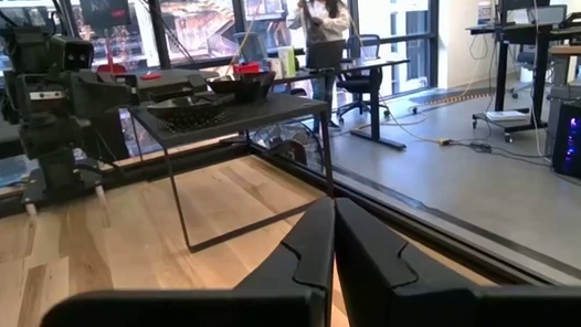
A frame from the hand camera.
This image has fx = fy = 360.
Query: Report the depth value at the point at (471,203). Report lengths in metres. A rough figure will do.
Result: Approximately 2.25 m.
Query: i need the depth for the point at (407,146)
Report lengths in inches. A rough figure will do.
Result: That's 131 in.
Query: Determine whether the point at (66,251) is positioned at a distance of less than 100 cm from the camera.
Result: yep
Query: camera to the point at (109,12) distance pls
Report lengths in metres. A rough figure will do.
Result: Its depth is about 1.28 m.
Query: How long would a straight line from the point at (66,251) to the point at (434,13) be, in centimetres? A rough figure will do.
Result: Looks like 492 cm.
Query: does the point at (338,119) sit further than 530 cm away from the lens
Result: nope
